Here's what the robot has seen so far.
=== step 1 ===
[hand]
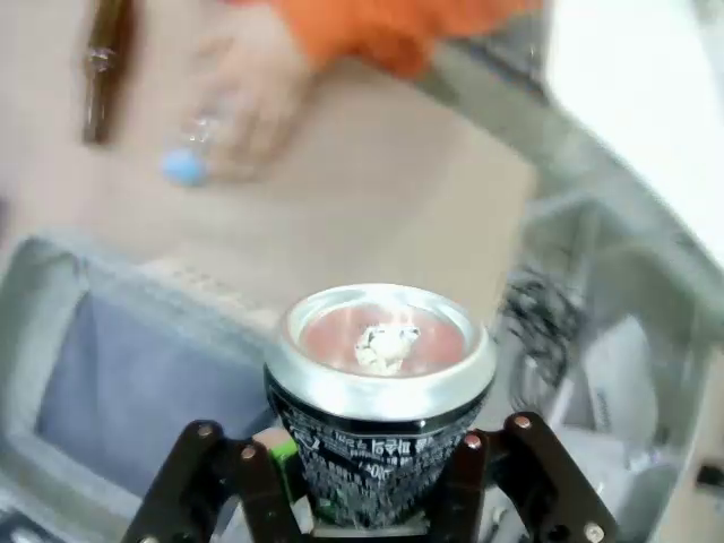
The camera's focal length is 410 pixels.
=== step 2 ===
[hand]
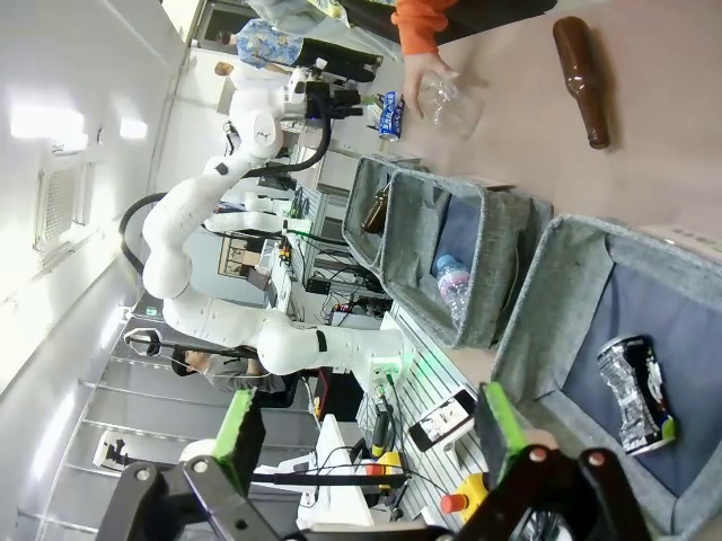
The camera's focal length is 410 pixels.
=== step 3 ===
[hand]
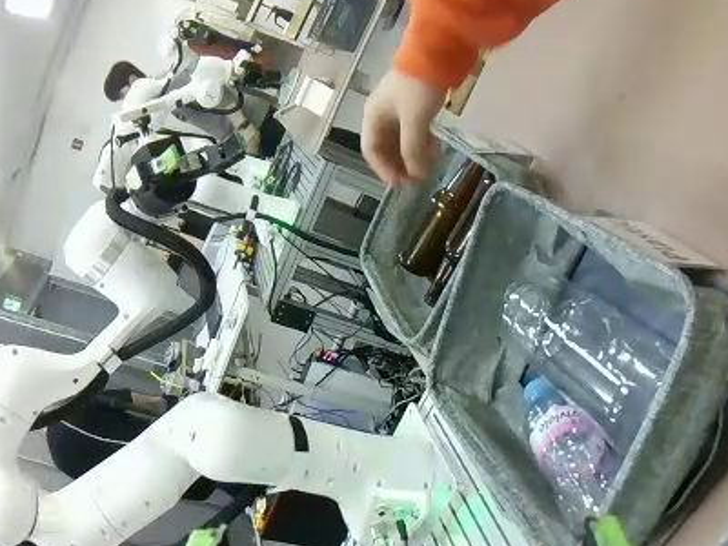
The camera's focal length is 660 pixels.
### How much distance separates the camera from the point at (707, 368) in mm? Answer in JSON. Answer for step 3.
{"value_mm": 353}

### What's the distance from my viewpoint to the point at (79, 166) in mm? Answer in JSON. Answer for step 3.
{"value_mm": 5277}

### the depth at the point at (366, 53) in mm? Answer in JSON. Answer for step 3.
{"value_mm": 2160}

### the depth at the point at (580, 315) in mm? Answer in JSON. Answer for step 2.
{"value_mm": 411}

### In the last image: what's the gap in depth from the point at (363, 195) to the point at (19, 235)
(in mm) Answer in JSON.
{"value_mm": 2599}

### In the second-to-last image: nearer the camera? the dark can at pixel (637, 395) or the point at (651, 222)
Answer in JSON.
{"value": "dark can at pixel (637, 395)"}

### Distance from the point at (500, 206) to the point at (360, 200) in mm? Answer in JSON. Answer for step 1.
{"value_mm": 165}

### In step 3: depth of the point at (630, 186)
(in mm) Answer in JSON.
{"value_mm": 592}

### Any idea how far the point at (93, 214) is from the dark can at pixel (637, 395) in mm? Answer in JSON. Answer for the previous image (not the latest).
{"value_mm": 3984}

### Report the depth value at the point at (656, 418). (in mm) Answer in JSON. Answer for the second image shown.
{"value_mm": 272}

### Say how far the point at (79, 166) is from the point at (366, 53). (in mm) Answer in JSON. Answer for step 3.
{"value_mm": 3973}

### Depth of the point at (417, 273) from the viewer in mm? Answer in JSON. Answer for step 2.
{"value_mm": 773}

